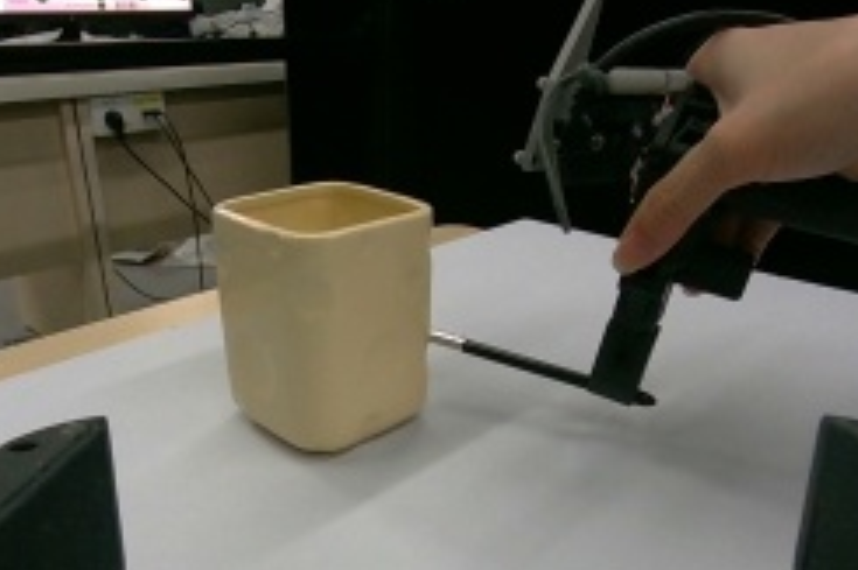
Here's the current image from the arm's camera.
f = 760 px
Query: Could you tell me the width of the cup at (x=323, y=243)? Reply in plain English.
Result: 9.9 centimetres wide.
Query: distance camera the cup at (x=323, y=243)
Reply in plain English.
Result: 31.4 centimetres.
